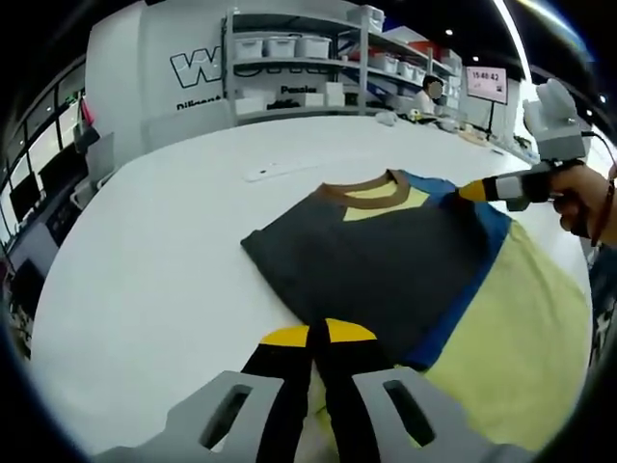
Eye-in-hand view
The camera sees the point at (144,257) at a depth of 16.5 centimeters.
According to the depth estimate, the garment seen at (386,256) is 16.0 centimeters from the camera.
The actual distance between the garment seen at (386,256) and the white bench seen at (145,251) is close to 24.9 centimeters.
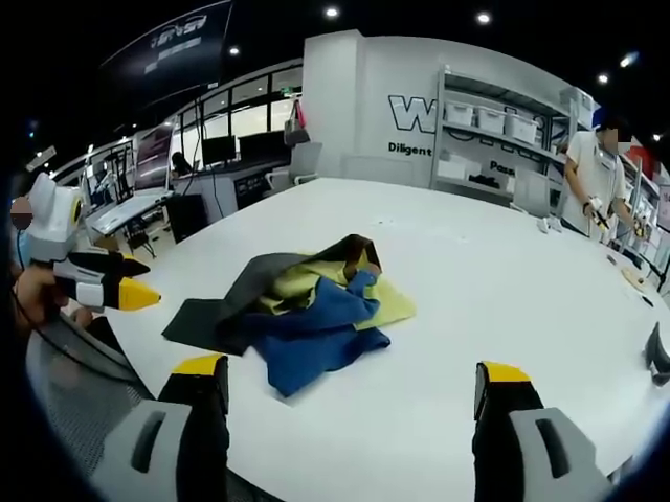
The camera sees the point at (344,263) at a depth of 31.5 centimeters.
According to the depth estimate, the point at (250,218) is 62.2 centimeters from the camera.
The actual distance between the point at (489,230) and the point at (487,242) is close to 11.4 centimeters.
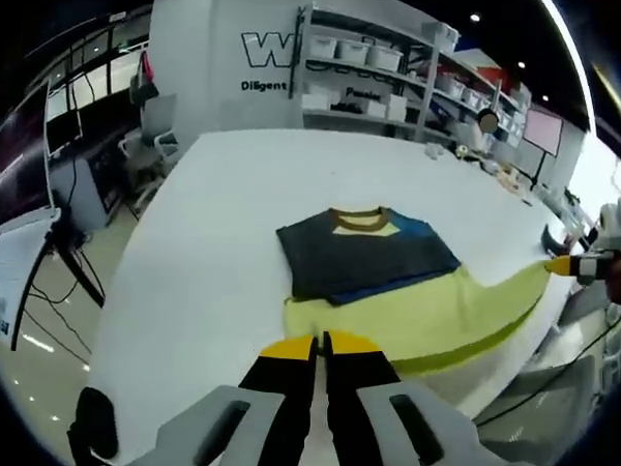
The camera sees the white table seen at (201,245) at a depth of 35.2 centimeters.
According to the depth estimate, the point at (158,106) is 142.2 centimeters from the camera.
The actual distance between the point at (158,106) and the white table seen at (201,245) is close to 202.2 centimeters.
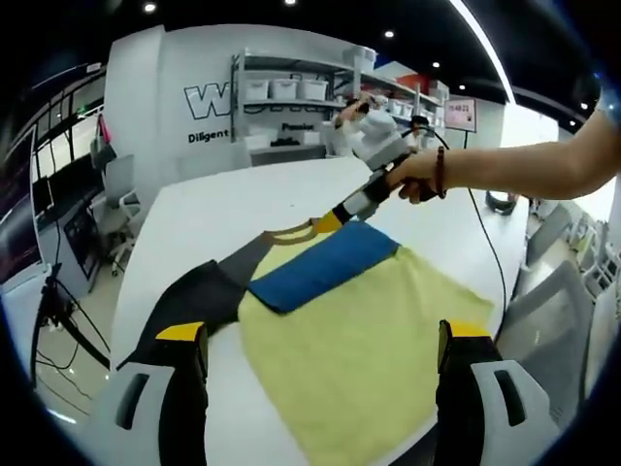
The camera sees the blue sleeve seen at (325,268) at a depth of 35.4 centimeters.
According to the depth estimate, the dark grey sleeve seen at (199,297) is 27.6 centimeters from the camera.
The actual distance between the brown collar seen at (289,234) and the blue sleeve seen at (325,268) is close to 13.8 centimeters.
